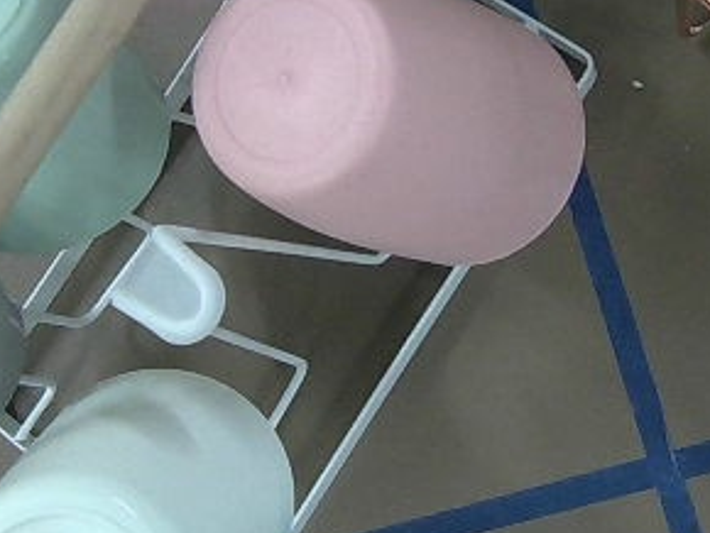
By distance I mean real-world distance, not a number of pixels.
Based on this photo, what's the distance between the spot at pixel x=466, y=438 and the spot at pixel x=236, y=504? approximately 12.7 cm
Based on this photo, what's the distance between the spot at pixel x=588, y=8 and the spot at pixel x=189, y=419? approximately 20.3 cm
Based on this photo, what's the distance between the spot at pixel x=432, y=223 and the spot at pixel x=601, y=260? approximately 12.0 cm
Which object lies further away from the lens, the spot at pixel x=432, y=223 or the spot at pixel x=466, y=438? the spot at pixel x=466, y=438
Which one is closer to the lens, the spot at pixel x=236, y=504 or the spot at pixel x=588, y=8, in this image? the spot at pixel x=236, y=504
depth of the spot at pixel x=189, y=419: approximately 29.6 cm
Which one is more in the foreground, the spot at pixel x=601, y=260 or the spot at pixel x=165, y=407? the spot at pixel x=165, y=407
